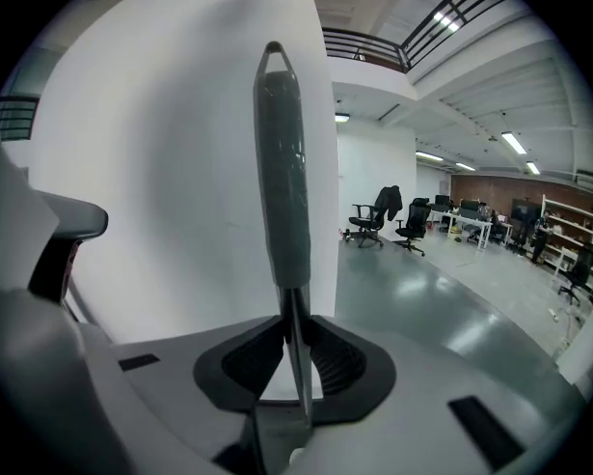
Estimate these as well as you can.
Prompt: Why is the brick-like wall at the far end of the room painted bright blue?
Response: It isn't blue; it's reddish-brown.

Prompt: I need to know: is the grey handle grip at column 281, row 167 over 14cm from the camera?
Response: no

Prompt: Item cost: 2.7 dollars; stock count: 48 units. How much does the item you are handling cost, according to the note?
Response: According to the note, the item costs 2.7 dollars.

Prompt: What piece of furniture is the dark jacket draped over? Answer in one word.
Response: Chair

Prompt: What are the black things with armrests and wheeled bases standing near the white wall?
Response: They are office chairs.

